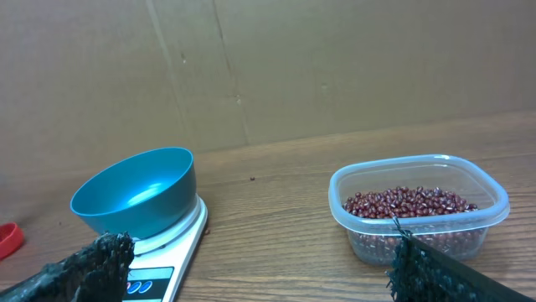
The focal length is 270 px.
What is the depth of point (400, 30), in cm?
50.7
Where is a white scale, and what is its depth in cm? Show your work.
Position in the image: (164, 251)
Opposite edges: (140, 240), (190, 260)
Size in pixels = √((190 - 140)² + (260 - 240)²) = 54 px
Physical size ≈ 7.0 cm
Distance = focal length · physical size / size in pixels = 270 · 7.0 / 54 = 35.0 cm
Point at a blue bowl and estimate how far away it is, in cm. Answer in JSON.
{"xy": [142, 210], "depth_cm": 31.8}
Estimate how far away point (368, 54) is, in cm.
53.4
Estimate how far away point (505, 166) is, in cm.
39.2
